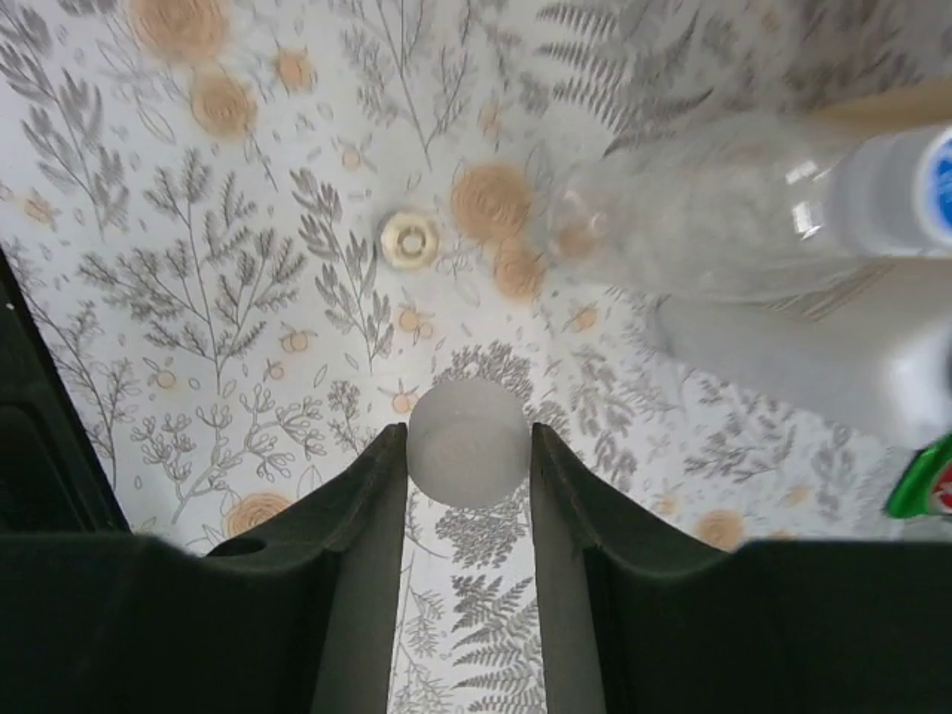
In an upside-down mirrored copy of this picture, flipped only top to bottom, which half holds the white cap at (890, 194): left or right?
right
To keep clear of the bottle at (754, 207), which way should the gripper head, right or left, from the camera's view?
left
